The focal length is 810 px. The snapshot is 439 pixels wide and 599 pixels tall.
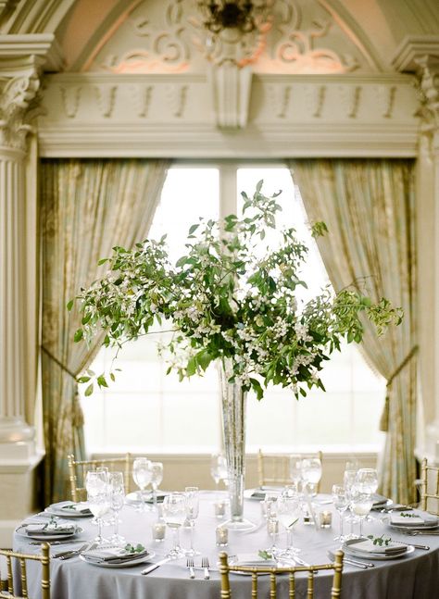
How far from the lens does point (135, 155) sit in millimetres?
5629

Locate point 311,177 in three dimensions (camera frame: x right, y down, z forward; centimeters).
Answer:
(65, -87, 575)

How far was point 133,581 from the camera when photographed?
2.79 meters

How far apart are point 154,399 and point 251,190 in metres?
1.67

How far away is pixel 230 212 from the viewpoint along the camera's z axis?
5793 mm

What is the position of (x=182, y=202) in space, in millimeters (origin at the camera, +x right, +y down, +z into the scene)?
(-264, -702, 5852)

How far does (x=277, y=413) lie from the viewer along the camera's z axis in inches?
258

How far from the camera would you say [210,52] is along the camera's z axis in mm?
5461

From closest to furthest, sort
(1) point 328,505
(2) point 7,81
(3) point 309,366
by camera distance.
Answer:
(3) point 309,366 < (1) point 328,505 < (2) point 7,81

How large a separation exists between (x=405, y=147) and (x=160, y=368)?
2325 millimetres

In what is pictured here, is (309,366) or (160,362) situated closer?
(309,366)

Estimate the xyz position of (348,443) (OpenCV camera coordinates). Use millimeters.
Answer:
(948, 1061, 5949)

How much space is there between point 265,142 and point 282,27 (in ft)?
2.89

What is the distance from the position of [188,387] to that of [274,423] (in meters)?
3.67

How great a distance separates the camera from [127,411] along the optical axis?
5887 millimetres

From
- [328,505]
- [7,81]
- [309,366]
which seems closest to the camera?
[309,366]

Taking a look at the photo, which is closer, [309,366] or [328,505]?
[309,366]

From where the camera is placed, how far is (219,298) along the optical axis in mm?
3160

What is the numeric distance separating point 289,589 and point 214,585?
0.26 m

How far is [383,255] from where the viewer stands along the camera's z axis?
5.73 metres

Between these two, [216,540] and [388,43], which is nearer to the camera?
[216,540]

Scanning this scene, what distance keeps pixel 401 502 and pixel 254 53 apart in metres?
3.30

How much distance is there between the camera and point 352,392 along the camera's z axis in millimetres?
5895
